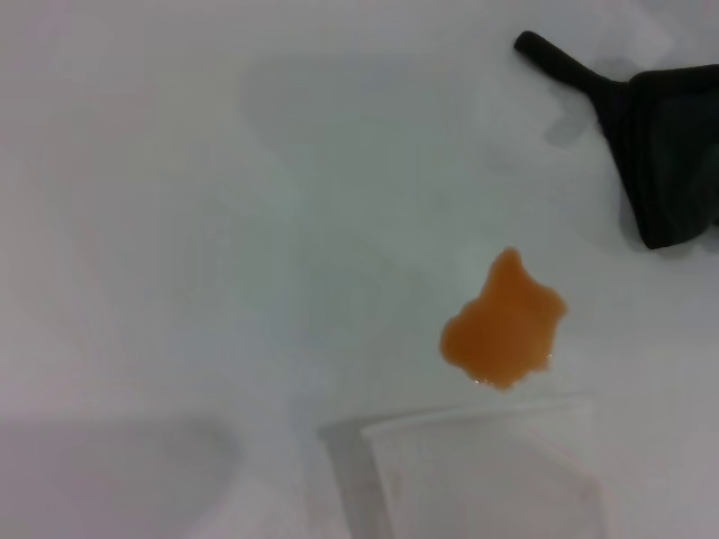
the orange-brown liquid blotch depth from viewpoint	281 mm
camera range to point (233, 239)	272 mm
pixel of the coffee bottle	Not in the image
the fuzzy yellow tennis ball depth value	Not in frame
